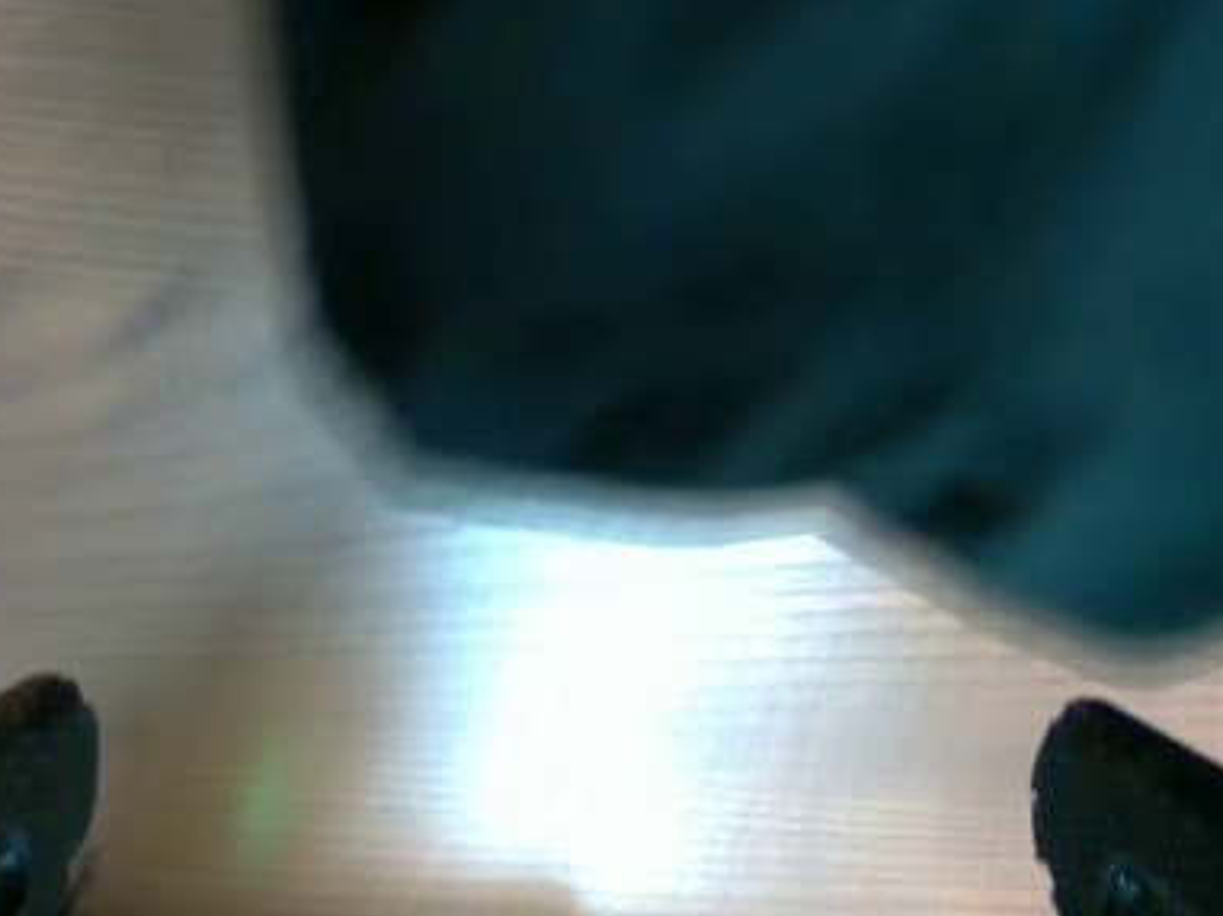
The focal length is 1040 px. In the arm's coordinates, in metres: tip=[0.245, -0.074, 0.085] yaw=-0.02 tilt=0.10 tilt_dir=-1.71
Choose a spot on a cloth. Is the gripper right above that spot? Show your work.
Cloth: at (942, 145)
Where the gripper would land: (577, 267)
Offset right in the picture ≈ 0.057 m
Offset up in the picture ≈ 0.024 m
Picture right, in the arm's axes = (cos(yaw), sin(yaw)) = (cos(-0.02), sin(-0.02)) = (1.000, -0.020)
Picture up, in the arm's axes = (-sin(yaw), cos(yaw)) = (0.020, 1.000)
Move = offset right · picture right + offset up · picture up = 0.057 · (1.000, -0.020) + 0.024 · (0.020, 1.000) = (0.057, 0.023) m
Goal = tip + move = (0.245, -0.074) + (0.057, 0.023) = (0.302, -0.051) m
Length of the move = √(0.057² + 0.023²) = 0.061 m
Lined up (within 0.02 m)? 0.061 ≥ 0.02, so no
